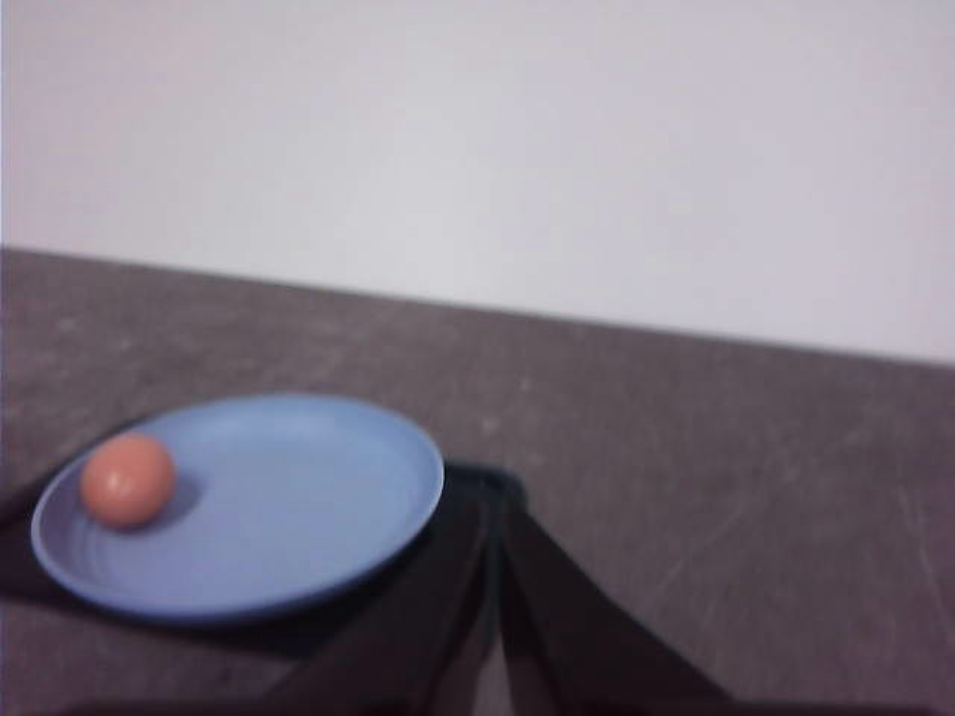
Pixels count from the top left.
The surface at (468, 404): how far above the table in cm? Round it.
0
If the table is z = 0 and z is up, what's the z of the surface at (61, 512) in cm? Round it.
2
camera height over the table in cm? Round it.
24
